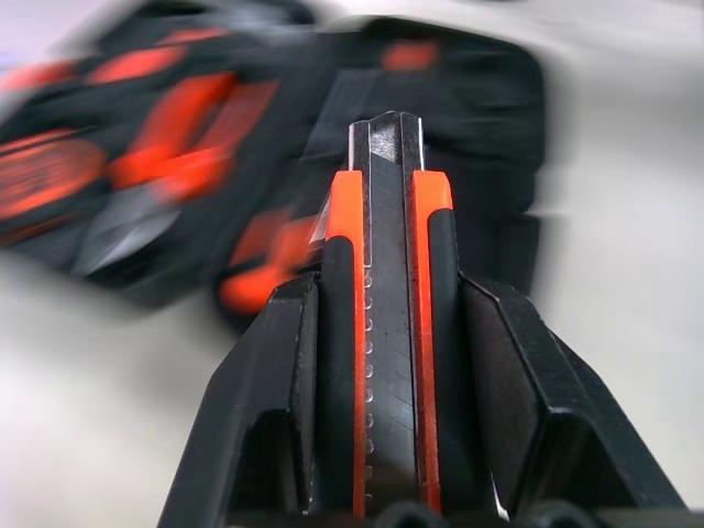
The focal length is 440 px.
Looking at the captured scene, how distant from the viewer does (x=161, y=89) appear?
23.3 cm

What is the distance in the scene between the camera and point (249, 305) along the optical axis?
17.8cm

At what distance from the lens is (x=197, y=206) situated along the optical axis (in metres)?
0.198

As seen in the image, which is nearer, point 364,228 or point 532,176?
point 364,228

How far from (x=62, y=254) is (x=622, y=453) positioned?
0.207 m

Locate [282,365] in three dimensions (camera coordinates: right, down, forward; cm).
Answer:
(-1.0, 1.4, 6.1)

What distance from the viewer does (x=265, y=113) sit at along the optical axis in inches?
8.98

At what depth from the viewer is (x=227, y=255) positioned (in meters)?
0.188

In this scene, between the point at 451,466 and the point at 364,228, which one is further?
the point at 364,228

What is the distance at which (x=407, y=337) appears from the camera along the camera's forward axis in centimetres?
8.1

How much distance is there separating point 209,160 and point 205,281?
6.7cm

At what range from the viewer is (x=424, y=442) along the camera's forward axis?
7.2 cm

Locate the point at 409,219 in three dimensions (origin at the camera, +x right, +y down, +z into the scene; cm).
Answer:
(1.3, -1.1, 9.6)

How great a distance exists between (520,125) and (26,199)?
0.254 m

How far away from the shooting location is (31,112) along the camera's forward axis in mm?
225

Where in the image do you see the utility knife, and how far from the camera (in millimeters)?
[383, 331], 82 millimeters

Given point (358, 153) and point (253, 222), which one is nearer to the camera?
point (358, 153)
